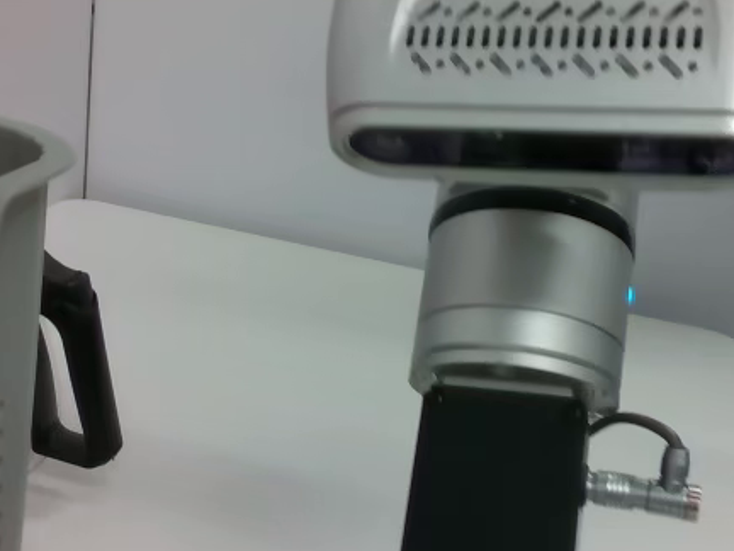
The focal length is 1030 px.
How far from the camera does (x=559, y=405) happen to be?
0.228 metres

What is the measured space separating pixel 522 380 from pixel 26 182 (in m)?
0.150

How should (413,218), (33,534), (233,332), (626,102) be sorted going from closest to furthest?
(626,102) < (33,534) < (233,332) < (413,218)

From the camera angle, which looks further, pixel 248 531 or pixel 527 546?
pixel 248 531

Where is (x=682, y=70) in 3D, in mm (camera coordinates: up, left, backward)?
(38, -58, -196)

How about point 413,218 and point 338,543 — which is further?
point 413,218

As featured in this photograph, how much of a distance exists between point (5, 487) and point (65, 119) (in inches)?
23.14

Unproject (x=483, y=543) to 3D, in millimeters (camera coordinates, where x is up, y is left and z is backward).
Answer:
(-57, -25, -218)

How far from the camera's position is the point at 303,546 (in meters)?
0.474

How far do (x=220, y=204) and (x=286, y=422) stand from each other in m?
0.359

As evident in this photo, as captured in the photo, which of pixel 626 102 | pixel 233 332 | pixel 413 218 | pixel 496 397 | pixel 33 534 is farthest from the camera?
pixel 413 218

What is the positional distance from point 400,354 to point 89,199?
367 mm

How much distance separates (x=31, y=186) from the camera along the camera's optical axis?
0.291m

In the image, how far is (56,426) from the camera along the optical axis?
0.481 meters

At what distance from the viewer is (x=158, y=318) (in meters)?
0.695

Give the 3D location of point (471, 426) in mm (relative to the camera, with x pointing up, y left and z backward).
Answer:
(-34, -23, -229)

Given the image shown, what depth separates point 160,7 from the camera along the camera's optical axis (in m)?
0.863

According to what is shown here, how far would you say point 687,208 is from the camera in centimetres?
84.0

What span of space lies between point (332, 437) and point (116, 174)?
42.9 cm

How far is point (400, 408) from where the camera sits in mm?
622

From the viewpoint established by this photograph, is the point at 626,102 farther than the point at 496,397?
No

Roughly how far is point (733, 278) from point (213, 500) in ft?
1.718

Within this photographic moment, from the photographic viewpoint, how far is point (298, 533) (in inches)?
19.06
